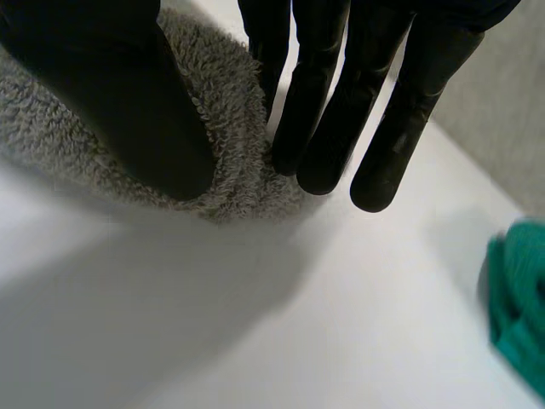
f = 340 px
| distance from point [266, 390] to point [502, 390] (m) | 0.18 |
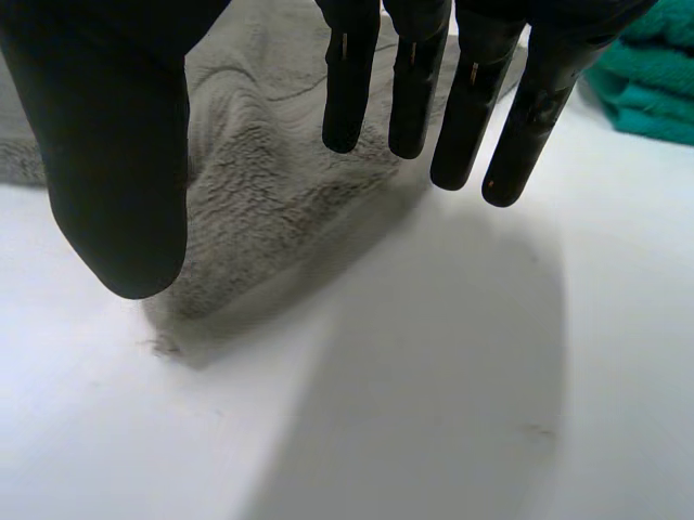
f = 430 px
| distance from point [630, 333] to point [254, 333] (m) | 0.12 |
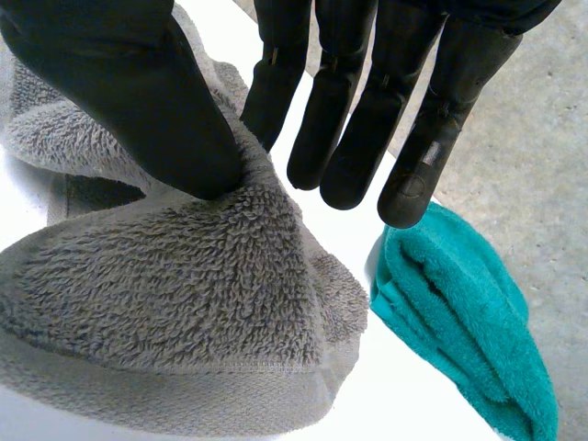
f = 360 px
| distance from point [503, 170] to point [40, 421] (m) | 0.66 |
